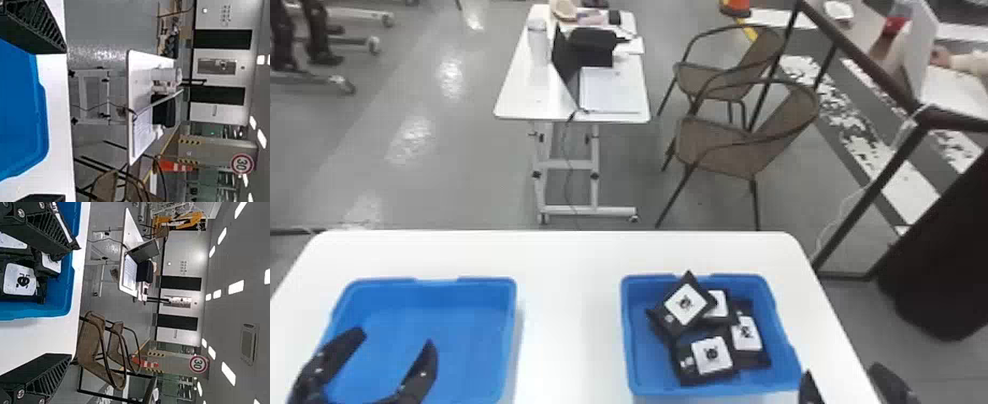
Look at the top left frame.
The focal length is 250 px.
Planning a pinch grasp: is the round sign @ (243, 164) narrower than the 3ft finger gap? Reply YES or NO. Answer: YES
